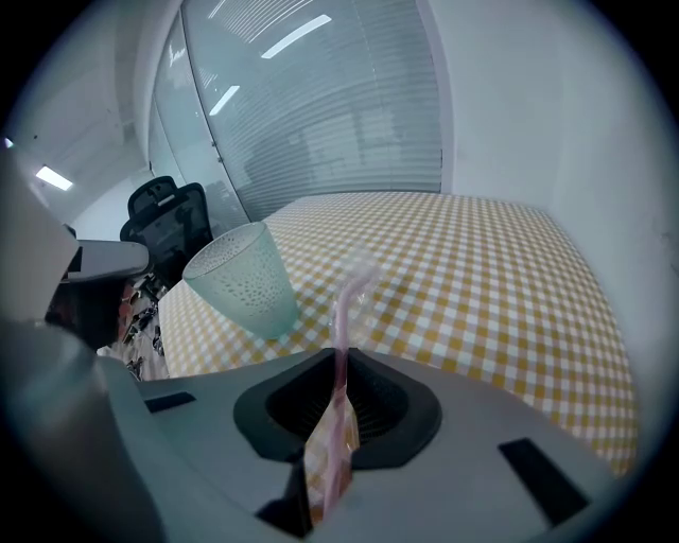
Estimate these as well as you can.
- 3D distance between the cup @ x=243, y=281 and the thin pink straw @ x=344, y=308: 7 cm
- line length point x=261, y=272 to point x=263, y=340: 9 cm
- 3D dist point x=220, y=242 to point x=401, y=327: 18 cm
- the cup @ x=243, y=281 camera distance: 9 cm
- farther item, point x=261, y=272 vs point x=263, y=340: Point x=263, y=340
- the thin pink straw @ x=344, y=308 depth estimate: 11 cm
